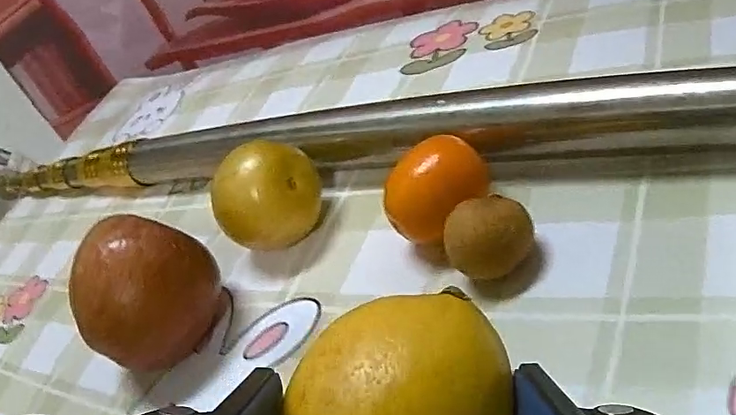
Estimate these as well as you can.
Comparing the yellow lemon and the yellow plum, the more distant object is the yellow plum.
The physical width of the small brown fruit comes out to 3.0 centimetres.
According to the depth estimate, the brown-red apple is 23.0 centimetres from the camera.
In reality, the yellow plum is 4.7 centimetres wide.
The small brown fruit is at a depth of 20.5 centimetres.
